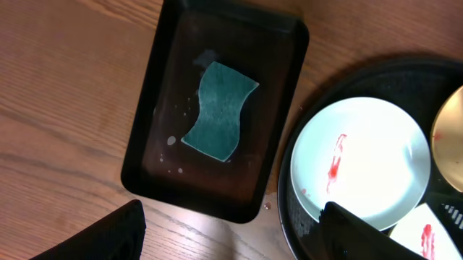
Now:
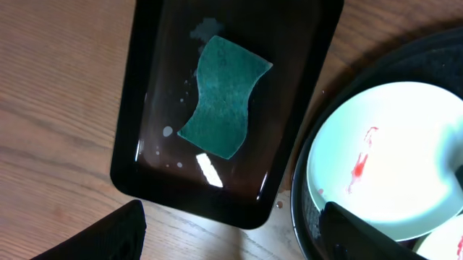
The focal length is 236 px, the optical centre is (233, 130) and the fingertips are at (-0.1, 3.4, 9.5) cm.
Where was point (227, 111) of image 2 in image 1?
[223, 120]
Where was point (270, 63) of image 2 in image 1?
[257, 83]
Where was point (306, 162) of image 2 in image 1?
[289, 165]
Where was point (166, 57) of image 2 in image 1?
[173, 79]
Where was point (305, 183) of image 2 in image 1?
[290, 185]
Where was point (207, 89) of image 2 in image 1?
[207, 103]
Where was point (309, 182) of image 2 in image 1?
[294, 183]
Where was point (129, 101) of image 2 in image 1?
[142, 114]
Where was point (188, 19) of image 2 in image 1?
[192, 51]
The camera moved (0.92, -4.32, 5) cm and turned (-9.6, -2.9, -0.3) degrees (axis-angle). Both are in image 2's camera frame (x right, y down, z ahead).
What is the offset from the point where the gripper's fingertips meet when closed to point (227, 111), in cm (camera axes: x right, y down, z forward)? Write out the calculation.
Same point in image 1: (223, 120)
Lens distortion: small
With the camera's turn undone = (223, 120) rotated by (9.6, 2.9, 0.3) degrees = (235, 80)
Disparity in y = 80 - 111 = -31 px
Pixels from centre = 80 - 130 = -50 px
Depth = (focal length * move down - pixels from centre * move ahead) / disparity = (236 * (-4.32) - (-50) * 5) / (-31) = (-1019.52 - (-250)) / (-31) = -769.52 / (-31) = 24.8 cm
Right of the camera = (x - centre x) * depth / focal length = (227 - 233) * 24.8 / 236 = -0.6 cm
Down from the camera = (y - centre y) * depth / focal length = (111 - 130) * 24.8 / 236 = -2.0 cm
Offset = (right, down, depth) - fingertips = (-0.6, -2.0, 24.8) - (-0.1, 3.4, 9.5) = (-0.5, -5.4, 15.3) cm
Would the fingertips close on that exact spot? no
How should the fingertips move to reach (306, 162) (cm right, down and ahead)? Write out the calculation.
Same point in image 1: (289, 165)
Lens distortion: small
With the camera's turn undone = (289, 165) rotated by (9.6, 2.9, 0.3) degrees = (301, 126)
Disparity in y = 126 - 162 = -36 px
Pixels from centre = 126 - 130 = -4 px
Depth = (focal length * move down - pixels from centre * move ahead) / disparity = (236 * (-4.32) - (-4) * 5) / (-36) = (-1019.52 - (-20)) / (-36) = -999.52 / (-36) = 27.8 cm
Right of the camera = (x - centre x) * depth / focal length = (306 - 233) * 27.8 / 236 = 8.6 cm
Down from the camera = (y - centre y) * depth / focal length = (162 - 130) * 27.8 / 236 = 3.8 cm
Offset = (right, down, depth) - fingertips = (8.6, 3.8, 27.8) - (-0.1, 3.4, 9.5) = (8.7, 0.4, 18.3) cm
Would the fingertips close on that exact spot? no
